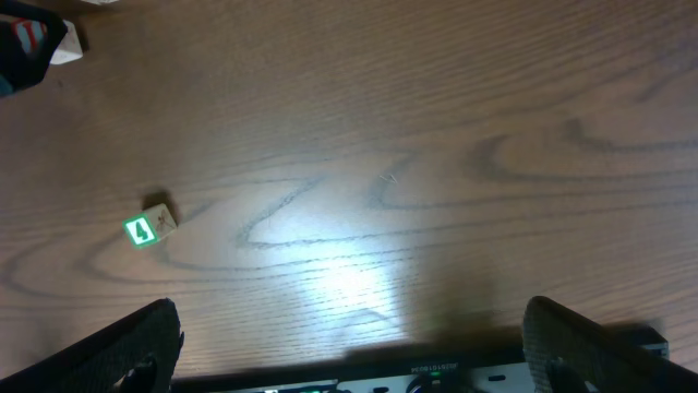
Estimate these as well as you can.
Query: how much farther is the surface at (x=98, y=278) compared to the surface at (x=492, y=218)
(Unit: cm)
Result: Approximately 7.8 cm.
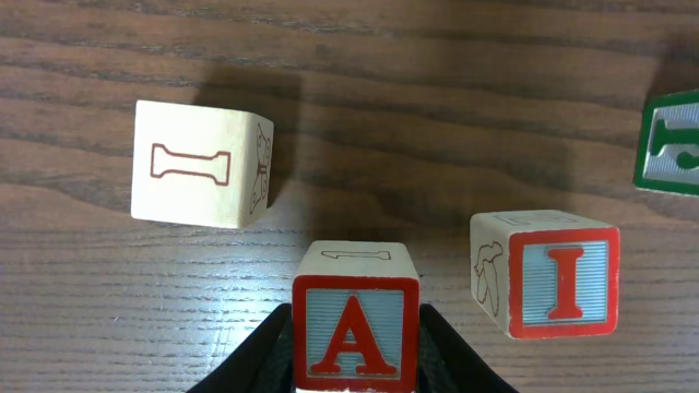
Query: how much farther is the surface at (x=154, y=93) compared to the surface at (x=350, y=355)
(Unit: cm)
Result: Approximately 3.8 cm.
